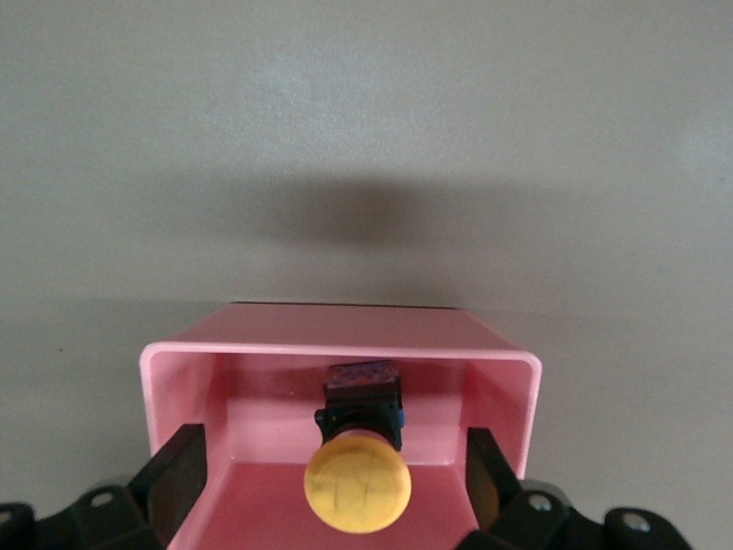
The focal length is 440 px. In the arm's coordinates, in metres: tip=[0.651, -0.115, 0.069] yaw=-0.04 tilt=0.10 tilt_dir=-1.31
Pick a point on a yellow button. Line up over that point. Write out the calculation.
Yellow button: pixel (357, 487)
Going straight down, the gripper lands at: (340, 438)
Error right in the picture ~ 0.007 m
Error up in the picture ~ -0.013 m
Picture right, in the arm's axes = (cos(yaw), sin(yaw)) = (cos(-0.04), sin(-0.04)) = (0.999, -0.040)
Picture up, in the arm's axes = (-sin(yaw), cos(yaw)) = (0.040, 0.999)
Move = error right * picture right + error up * picture up = 0.007 * (0.999, -0.040) + (-0.013) * (0.040, 0.999) = (0.006, -0.013) m
Target = tip + move = (0.651, -0.115) + (0.006, -0.013) = (0.657, -0.128) m
Distance to move = sqrt(0.006**2 + (-0.013)**2) = 0.014 m
Lined up to begin with (within 0.02 m)? 0.014 < 0.02, so yes
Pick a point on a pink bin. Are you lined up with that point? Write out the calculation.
Pink bin: pixel (344, 351)
Going straight down, the gripper lands at: (340, 438)
Error right in the picture ~ 0.003 m
Error up in the picture ~ 0.032 m
Picture right, in the arm's axes = (cos(yaw), sin(yaw)) = (cos(-0.04), sin(-0.04)) = (0.999, -0.040)
Picture up, in the arm's axes = (-sin(yaw), cos(yaw)) = (0.040, 0.999)
Move = error right * picture right + error up * picture up = 0.003 * (0.999, -0.040) + 0.032 * (0.040, 0.999) = (0.004, 0.032) m
Target = tip + move = (0.651, -0.115) + (0.004, 0.032) = (0.655, -0.083) m
Distance to move = sqrt(0.004**2 + 0.032**2) = 0.032 m
Lined up (within 0.02 m)? 0.032 >= 0.02, so no
